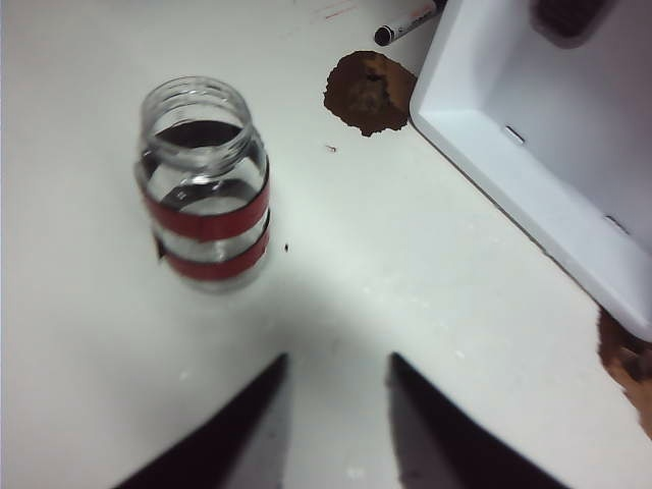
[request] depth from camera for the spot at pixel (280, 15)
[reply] 44.6 cm.
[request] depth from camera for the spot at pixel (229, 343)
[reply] 27.8 cm.
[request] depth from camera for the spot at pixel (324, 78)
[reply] 40.9 cm.
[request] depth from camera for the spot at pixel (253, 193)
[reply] 21.8 cm.
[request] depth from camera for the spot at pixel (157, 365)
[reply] 26.6 cm.
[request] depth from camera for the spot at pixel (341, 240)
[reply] 32.6 cm.
